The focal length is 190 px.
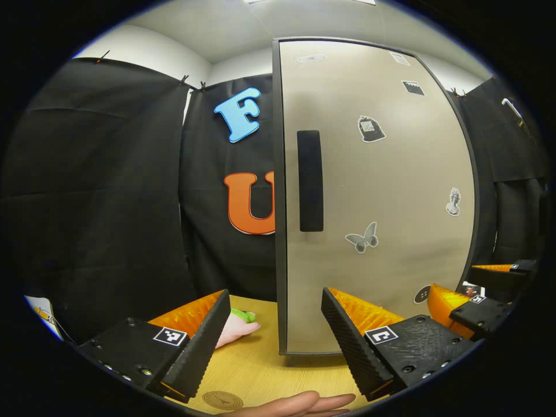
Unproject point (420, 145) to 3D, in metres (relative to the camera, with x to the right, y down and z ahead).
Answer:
(0.217, -0.111, 0.201)

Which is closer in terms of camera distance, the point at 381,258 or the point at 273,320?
the point at 381,258

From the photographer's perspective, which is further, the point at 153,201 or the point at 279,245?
the point at 153,201

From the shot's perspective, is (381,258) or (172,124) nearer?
(381,258)

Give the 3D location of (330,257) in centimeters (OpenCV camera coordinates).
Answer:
(7.6, 8.1, 25.0)

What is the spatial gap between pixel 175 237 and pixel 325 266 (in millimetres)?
761

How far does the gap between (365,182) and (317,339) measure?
0.338 metres

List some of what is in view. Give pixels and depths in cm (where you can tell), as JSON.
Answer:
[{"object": "round brown coaster", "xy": [222, 400]}, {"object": "tall beige cabinet door", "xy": [391, 190], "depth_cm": 21.9}, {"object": "light wooden table", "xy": [258, 370]}]

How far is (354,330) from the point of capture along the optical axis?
0.074 m

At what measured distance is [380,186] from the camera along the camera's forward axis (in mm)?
223

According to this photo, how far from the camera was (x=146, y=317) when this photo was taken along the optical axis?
545 millimetres

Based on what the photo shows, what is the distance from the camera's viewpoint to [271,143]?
2.498 ft

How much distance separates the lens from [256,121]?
0.762 meters

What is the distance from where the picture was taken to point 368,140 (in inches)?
8.75

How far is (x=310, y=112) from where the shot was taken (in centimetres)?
24.0

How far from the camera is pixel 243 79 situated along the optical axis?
2.450 ft

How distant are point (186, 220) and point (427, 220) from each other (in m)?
0.922

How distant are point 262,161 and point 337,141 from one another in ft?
1.885
